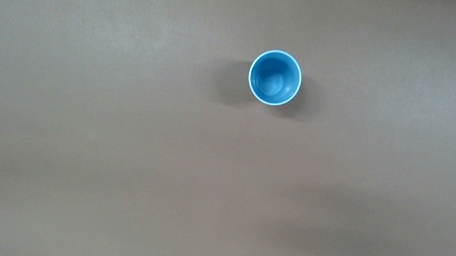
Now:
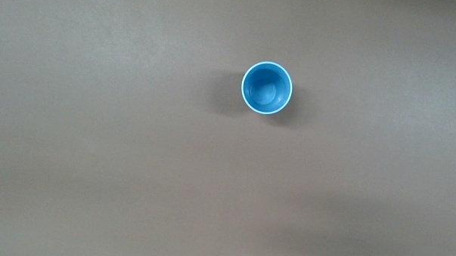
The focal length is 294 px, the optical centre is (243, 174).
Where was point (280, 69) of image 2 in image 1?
[289, 58]
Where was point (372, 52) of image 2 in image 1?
[384, 43]
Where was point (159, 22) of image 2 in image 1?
[163, 6]
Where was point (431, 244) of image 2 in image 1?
[436, 241]
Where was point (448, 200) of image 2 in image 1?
[455, 198]
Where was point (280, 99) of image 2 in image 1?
[287, 90]
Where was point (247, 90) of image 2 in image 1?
[254, 80]
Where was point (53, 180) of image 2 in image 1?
[52, 168]
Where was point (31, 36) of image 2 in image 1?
[29, 18]
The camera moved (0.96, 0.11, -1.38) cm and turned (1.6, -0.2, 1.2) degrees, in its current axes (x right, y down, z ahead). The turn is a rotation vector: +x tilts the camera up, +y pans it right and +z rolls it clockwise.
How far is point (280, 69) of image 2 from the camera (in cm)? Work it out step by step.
In image 1: (289, 58)
Lens distortion: small
Corrected for the turn = (289, 58) rotated by (-1.6, 0.2, -1.2) degrees = (287, 66)
Disparity in x = 287 − 280 = 7 px, too small to triangulate
Estimated depth ≈ 43.9 cm
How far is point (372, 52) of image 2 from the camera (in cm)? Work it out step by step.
In image 1: (384, 43)
Lens distortion: small
Corrected for the turn = (384, 43) rotated by (-1.6, 0.2, -1.2) degrees = (381, 50)
Disparity in x = 381 − 372 = 9 px, too small to triangulate
Estimated depth ≈ 53.5 cm
